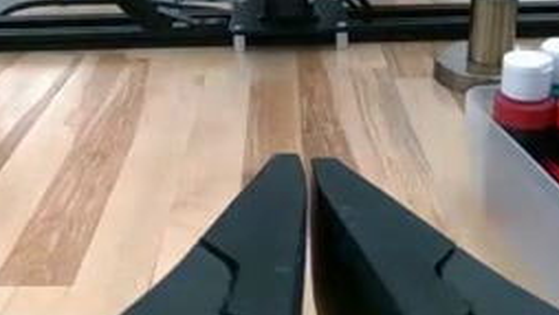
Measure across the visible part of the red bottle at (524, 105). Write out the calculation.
Actual size ≈ 3.3 cm
Edge pixels: (494, 105), (555, 105)
Size in the image = 555 - 494 = 61 px
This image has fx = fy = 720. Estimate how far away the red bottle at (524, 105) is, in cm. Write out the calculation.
Depth = focal length × actual size / size in the image = 720 × 3.3 / 61 = 39.0 cm
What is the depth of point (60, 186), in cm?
49.5
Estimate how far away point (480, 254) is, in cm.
40.3
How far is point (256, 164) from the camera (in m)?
0.510
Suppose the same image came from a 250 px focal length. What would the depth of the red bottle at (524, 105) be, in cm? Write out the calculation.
Depth = focal length × actual size / size in the image = 250 × 3.3 / 61 = 13.5 cm
